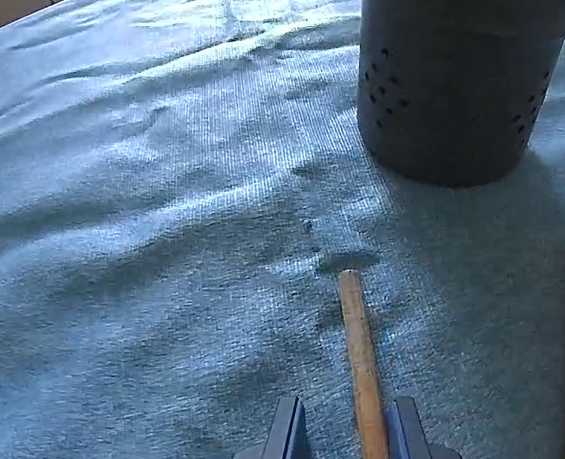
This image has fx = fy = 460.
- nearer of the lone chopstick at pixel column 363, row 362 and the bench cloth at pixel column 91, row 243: the lone chopstick
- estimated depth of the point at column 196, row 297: 15.1 cm
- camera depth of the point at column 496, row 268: 14.6 cm
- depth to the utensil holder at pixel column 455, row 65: 12.9 cm
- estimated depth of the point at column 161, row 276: 15.8 cm
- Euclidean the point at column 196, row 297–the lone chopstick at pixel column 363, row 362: 5.9 cm
